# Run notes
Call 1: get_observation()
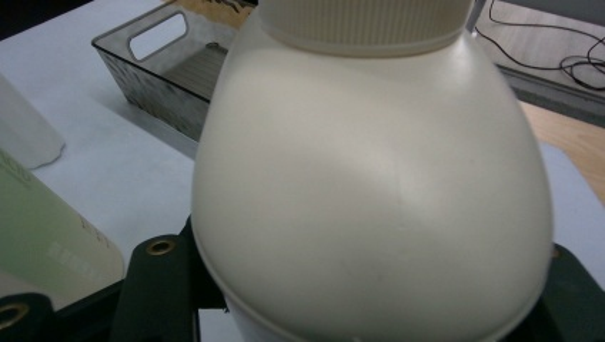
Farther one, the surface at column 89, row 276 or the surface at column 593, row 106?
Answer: The surface at column 593, row 106
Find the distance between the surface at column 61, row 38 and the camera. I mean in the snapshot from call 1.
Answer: 0.456 meters
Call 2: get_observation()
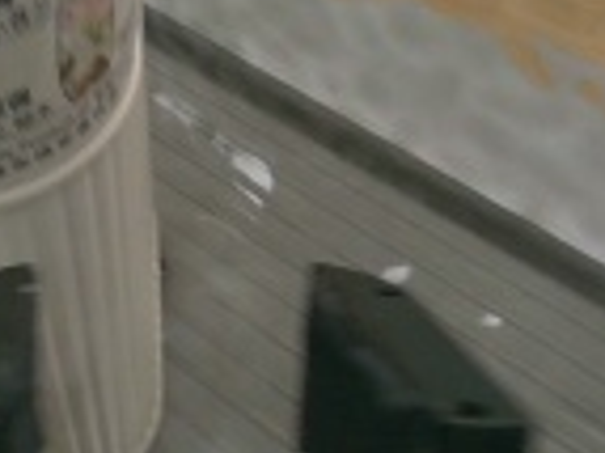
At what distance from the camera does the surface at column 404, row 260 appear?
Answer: 0.246 meters
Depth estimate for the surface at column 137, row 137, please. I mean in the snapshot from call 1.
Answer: 0.333 meters
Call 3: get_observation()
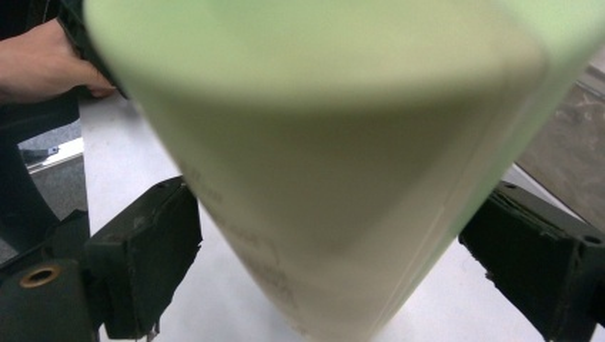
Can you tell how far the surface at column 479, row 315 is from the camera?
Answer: 0.176 meters
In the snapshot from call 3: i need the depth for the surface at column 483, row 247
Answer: 0.082 meters
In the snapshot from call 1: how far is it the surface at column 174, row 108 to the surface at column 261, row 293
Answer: 0.280 meters
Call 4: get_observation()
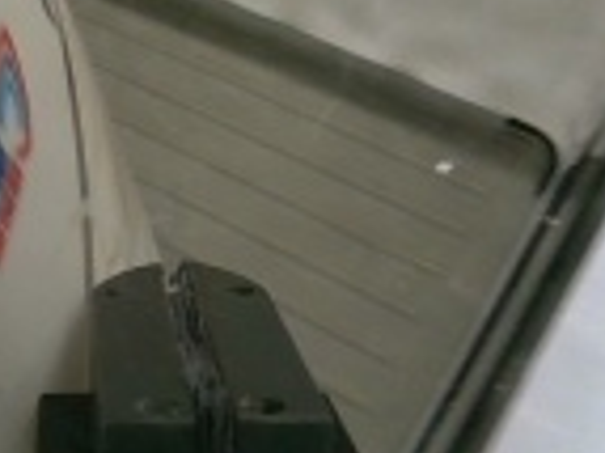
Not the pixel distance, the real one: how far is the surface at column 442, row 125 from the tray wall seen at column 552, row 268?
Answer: 0.037 meters
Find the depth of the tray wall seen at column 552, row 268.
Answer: 0.183 meters
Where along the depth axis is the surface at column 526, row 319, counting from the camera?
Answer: 0.179 meters
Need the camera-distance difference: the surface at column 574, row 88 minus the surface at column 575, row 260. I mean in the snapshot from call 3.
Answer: 0.110 meters
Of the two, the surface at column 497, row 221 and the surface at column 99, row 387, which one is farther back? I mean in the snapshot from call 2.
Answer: The surface at column 497, row 221
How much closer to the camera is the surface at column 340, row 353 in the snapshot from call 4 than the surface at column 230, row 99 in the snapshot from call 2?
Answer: 0.098 meters
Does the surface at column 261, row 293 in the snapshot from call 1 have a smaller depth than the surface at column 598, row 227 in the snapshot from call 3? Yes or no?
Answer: Yes
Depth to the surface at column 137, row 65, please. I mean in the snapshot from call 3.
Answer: 0.100 meters
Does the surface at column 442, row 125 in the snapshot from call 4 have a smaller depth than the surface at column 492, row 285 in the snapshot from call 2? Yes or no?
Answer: Yes
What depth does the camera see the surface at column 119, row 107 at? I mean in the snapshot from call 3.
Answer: 0.318 meters
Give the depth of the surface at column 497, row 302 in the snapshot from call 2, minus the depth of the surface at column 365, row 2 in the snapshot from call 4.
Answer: 0.048 meters
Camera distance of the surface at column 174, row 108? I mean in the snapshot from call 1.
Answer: 0.301 meters
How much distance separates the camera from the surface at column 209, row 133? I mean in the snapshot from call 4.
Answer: 0.194 meters
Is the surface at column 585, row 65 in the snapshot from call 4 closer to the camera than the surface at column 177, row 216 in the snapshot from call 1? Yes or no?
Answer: Yes
